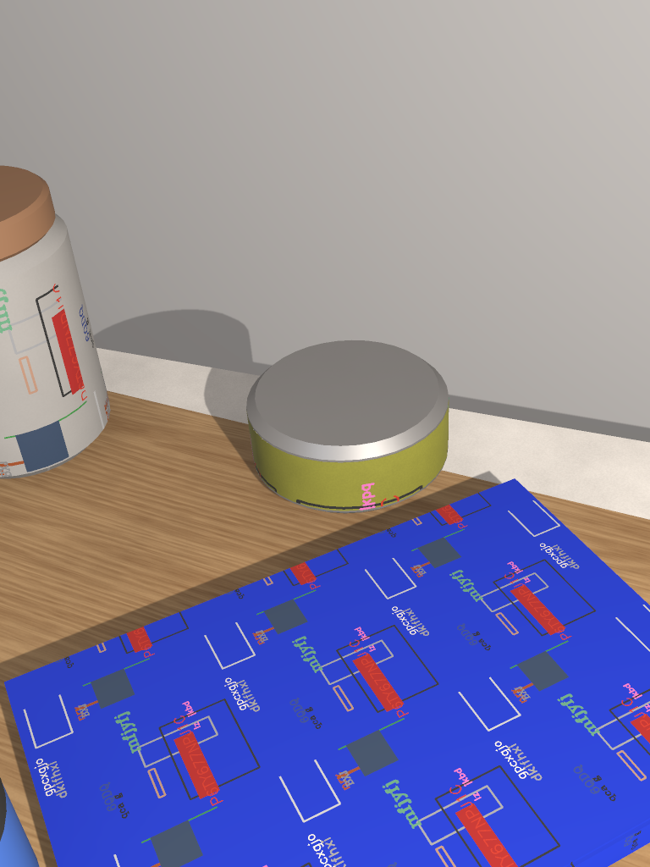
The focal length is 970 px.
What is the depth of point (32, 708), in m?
0.32
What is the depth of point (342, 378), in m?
0.41
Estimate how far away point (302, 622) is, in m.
0.34
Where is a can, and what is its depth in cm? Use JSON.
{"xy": [349, 426], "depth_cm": 38.7}
